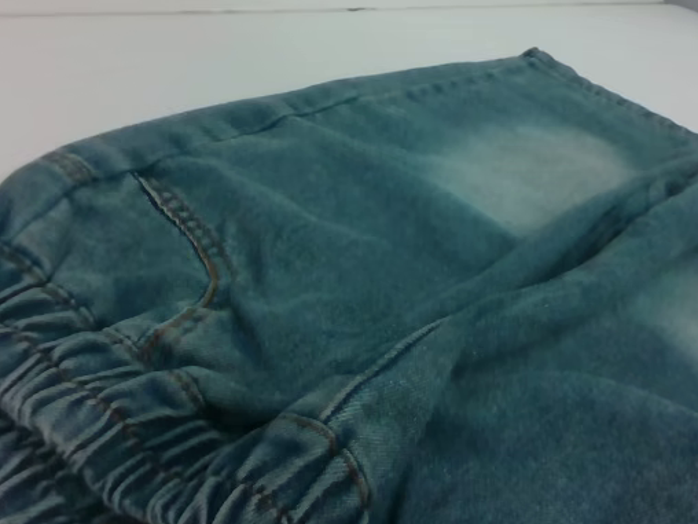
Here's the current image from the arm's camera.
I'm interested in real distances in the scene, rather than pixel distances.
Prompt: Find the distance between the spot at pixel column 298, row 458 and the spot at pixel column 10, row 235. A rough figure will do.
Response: 13 centimeters

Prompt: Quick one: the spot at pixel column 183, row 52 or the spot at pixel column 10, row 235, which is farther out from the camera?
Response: the spot at pixel column 183, row 52

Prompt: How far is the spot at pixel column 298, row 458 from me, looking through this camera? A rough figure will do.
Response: 22 centimeters

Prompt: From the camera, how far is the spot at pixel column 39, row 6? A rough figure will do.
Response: 45 centimeters

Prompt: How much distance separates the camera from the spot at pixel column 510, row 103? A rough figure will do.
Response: 52 centimeters

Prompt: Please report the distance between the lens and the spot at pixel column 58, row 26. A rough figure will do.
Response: 43 centimeters

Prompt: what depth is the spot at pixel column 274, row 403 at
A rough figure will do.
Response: 25 centimeters

